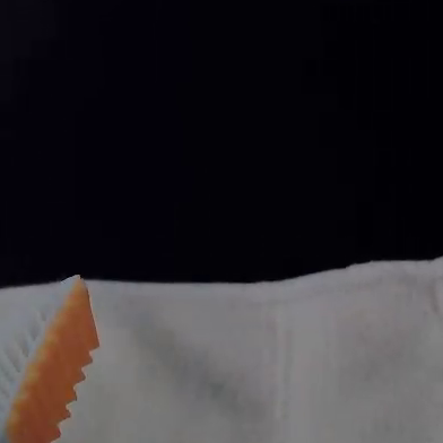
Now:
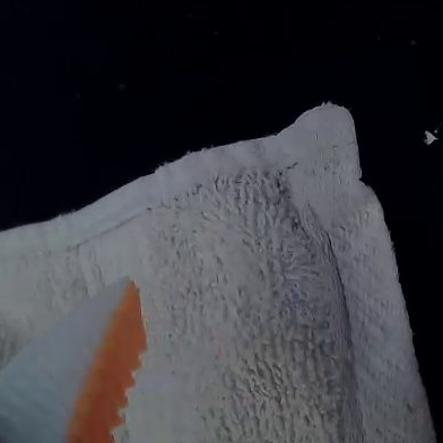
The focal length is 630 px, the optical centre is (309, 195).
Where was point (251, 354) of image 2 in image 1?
[394, 376]
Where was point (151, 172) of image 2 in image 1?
[343, 267]
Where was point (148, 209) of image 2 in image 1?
[339, 288]
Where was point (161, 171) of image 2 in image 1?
[351, 267]
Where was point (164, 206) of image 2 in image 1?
[351, 288]
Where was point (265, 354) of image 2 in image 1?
[403, 377]
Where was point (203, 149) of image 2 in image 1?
[384, 260]
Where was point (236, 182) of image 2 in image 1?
[403, 281]
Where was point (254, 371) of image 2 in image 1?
[394, 386]
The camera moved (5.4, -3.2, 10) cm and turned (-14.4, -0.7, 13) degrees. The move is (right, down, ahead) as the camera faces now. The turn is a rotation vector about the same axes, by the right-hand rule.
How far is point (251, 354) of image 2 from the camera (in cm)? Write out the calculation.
In image 1: (394, 376)
Lens distortion: too large to triangulate
Estimated depth ~ 12.9 cm
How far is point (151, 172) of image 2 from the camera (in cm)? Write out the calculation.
In image 1: (343, 267)
Lens distortion: small
Corrected for the turn = (343, 267) rotated by (14.4, 0.7, -13) degrees = (348, 99)
Parallax in x = 348 - 151 = 197 px
Pixels from centre = 348 - 309 = 39 px
Depth = (focal length * move right - pixels from centre * move ahead) / parallax = (630 * 5.4 - 39 * 10) / 197 = (3402 - 390) / 197 = 3012 / 197 = 15.3 cm
